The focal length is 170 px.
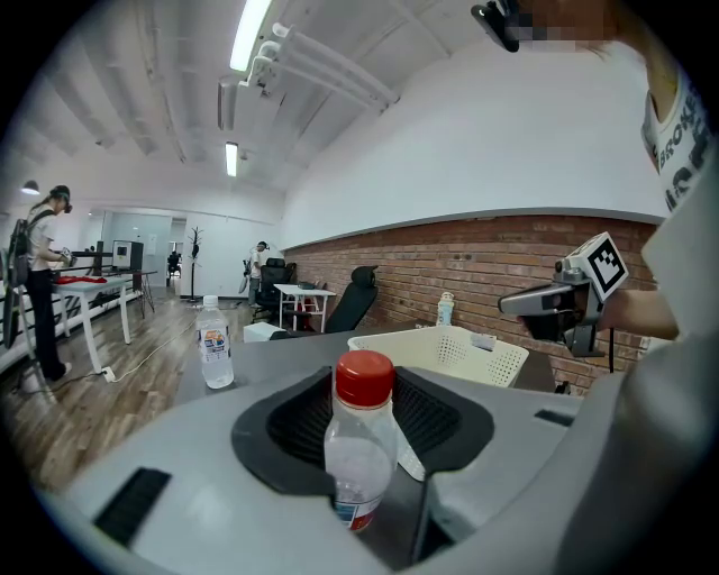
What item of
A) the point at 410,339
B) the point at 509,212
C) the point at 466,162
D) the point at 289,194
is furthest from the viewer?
the point at 289,194

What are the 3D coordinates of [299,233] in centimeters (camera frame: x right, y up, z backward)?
(-112.6, 96.9, -295.7)

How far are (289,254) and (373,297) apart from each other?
3.444 metres

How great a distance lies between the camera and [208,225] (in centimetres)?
322.0

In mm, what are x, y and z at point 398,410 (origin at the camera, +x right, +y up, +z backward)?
(22, -74, -86)

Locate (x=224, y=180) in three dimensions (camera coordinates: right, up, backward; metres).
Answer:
(-3.496, 2.705, -3.239)

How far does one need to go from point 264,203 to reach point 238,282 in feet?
7.280

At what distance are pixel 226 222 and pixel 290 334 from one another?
14.380 feet

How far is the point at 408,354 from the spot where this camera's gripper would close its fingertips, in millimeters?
336

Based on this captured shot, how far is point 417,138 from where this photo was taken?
1.029 metres

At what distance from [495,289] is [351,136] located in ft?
7.740

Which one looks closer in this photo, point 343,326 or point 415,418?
point 415,418

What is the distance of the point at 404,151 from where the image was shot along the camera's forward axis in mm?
1128

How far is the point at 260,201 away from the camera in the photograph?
3.920 meters

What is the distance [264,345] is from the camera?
520mm

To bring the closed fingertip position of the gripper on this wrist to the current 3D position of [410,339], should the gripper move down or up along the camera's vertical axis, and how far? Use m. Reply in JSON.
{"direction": "down", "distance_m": 0.082}

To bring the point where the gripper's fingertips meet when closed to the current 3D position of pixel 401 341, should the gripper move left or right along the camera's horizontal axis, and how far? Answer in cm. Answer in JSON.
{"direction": "right", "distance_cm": 9.0}

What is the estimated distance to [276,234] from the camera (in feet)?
14.253

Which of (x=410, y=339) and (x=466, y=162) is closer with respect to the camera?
(x=410, y=339)

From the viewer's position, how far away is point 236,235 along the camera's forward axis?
145.53 inches

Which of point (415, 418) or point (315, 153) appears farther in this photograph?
point (315, 153)

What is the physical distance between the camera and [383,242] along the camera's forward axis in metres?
1.485

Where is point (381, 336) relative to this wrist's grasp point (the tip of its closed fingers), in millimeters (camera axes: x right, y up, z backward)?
(37, -58, -250)

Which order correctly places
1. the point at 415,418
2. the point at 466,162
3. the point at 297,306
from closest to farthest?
1. the point at 415,418
2. the point at 466,162
3. the point at 297,306

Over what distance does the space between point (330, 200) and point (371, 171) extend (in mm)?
780

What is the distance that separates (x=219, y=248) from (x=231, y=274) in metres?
0.725

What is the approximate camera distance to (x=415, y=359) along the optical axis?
1.375 ft
